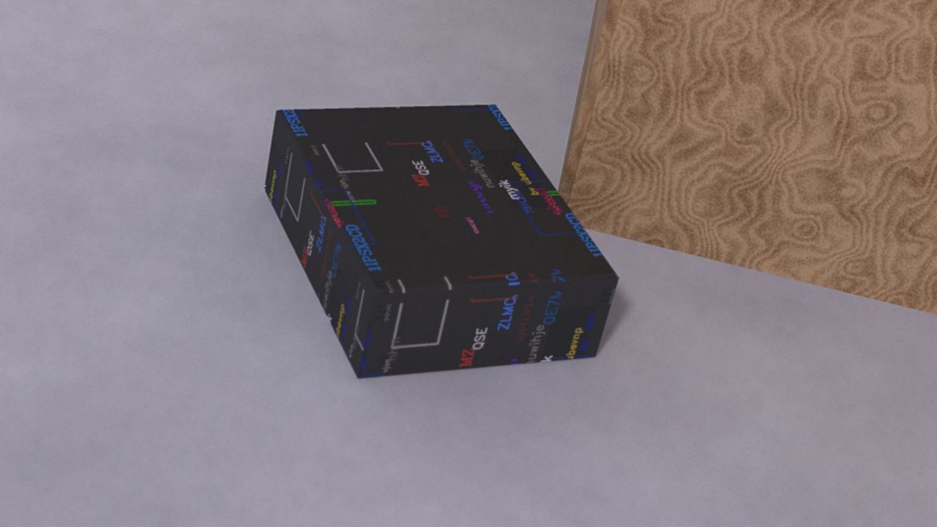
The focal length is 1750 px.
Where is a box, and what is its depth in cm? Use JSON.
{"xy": [435, 239], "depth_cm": 47.4}
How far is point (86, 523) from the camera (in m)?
0.402
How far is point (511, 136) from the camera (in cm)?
52.8
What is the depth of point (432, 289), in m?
0.455
